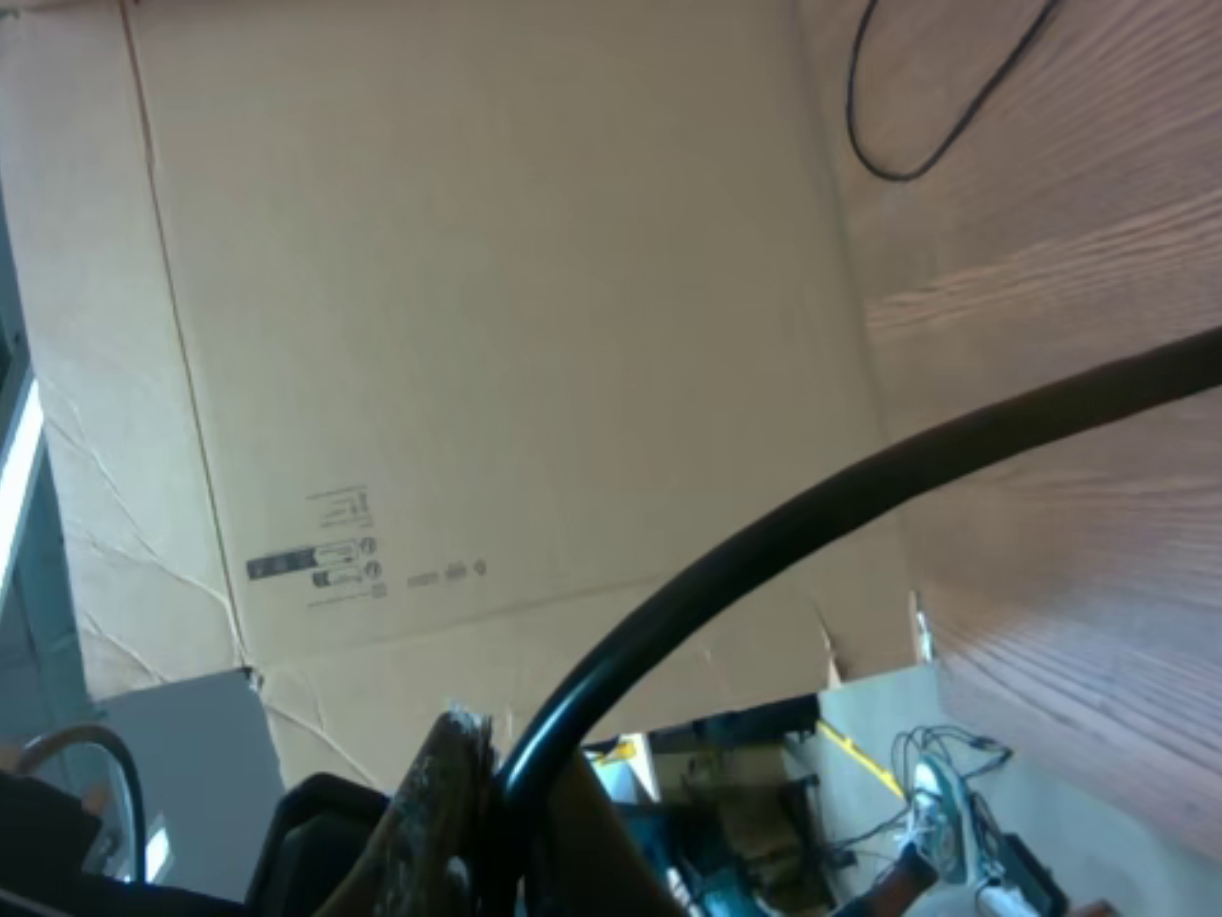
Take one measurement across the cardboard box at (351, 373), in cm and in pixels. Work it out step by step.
Physical span ≈ 80.6 cm
Opposite edges: (50, 424), (851, 290)
Span in the image = sqrt((851 - 50)^2 + (424 - 290)^2) = 812 px
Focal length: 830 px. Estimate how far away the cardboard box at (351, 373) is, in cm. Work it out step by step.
Distance = focal length * physical span / span in the image = 830 * 80.6 / 812 = 82.4 cm
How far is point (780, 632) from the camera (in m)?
0.852
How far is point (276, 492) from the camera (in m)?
0.805
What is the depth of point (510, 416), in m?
0.824
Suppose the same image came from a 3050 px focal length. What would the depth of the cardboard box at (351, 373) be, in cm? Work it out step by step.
Distance = focal length * physical span / span in the image = 3050 * 80.6 / 812 = 302.7 cm
